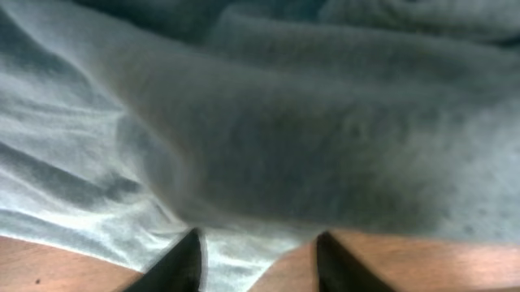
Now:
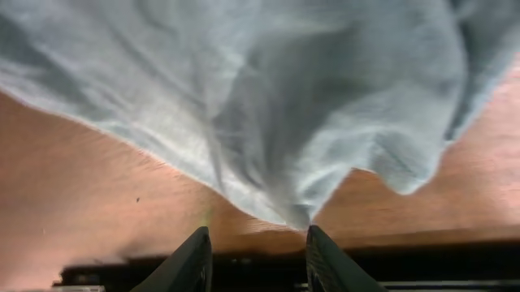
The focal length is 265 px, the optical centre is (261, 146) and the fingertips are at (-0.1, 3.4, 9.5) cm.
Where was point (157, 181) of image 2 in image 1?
[55, 264]
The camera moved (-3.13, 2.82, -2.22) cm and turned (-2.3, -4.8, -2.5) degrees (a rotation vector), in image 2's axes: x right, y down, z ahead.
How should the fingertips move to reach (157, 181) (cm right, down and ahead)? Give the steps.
In image 1: (55, 264)
Lens distortion: small
With the camera's turn undone = (55, 264) rotated by (2.3, 4.8, 2.5) degrees = (87, 237)
Parallax in x = 87 − 157 = -70 px
Pixels from centre = 87 − 261 = -174 px
Depth = (focal length × move right − pixels from centre × move ahead) ÷ parallax = (265 × (-3.13) − (-174) × (-2.22)) ÷ (-70) = (-829.45 − 386.28) ÷ (-70) = -1215.73 ÷ (-70) = 17.4 cm
Right of the camera = (x − centre x) × depth ÷ focal length = (157 − 261) × 17.4 ÷ 265 = -6.8 cm
Down from the camera = (y − centre y) × depth ÷ focal length = (181 − 146) × 17.4 ÷ 265 = 2.3 cm
Offset = (right, down, depth) − fingertips = (-6.8, 2.3, 17.4) − (-0.1, 3.4, 9.5) = (-6.7, -1.1, 7.9) cm
Is that point where the fingertips would close? no
